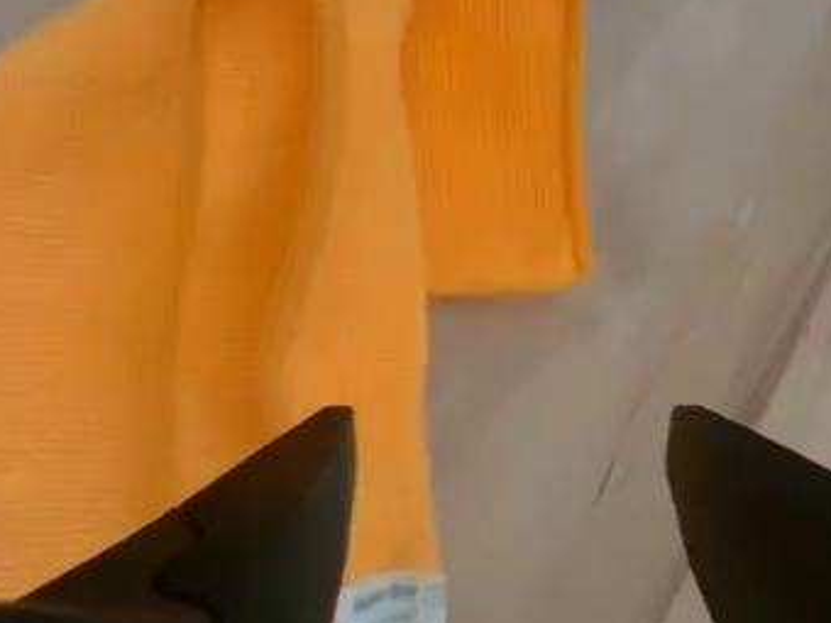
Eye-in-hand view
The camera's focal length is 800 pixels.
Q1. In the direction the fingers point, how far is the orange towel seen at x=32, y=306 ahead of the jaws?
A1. 6.5 centimeters

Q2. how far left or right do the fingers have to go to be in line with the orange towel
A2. Left 10.1 centimeters

